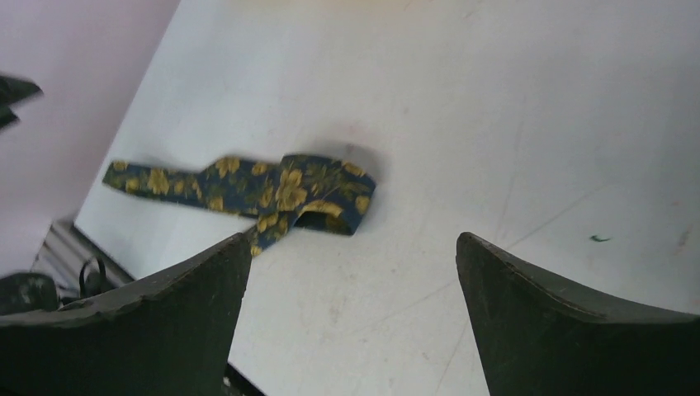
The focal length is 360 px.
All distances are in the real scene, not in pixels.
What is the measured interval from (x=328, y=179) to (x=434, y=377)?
18.9cm

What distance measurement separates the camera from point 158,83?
0.618 m

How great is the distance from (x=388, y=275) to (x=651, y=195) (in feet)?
0.686

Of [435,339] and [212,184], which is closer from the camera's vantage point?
[435,339]

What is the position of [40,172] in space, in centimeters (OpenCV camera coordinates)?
(-56.4, -4.6, 63.4)

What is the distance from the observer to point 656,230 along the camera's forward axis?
24.3cm

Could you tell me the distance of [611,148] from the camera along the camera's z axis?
26.9 cm

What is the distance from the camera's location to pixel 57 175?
653 mm

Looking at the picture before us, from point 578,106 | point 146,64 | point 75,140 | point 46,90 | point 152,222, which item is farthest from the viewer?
point 146,64

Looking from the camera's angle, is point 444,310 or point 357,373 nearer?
point 444,310

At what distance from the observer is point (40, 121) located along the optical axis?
2.004 feet

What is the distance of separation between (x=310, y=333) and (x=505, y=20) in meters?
0.359

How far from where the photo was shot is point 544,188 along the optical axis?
284 mm

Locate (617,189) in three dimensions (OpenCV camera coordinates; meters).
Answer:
(0.196, -0.007, 0.261)

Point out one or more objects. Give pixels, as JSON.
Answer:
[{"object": "tie", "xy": [271, 190]}]

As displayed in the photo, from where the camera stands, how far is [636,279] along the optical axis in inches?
9.51

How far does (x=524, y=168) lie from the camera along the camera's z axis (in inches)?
11.62

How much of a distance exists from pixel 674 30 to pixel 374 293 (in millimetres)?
320
